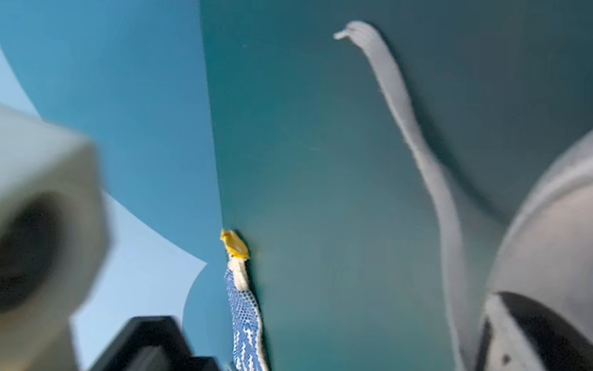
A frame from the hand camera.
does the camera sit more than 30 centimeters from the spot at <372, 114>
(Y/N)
N
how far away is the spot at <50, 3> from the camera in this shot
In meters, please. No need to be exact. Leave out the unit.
0.59
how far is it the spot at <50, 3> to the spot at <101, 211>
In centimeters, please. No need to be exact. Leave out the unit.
57
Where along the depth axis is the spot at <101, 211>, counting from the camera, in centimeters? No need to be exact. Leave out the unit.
9
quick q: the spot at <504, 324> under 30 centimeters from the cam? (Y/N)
Y
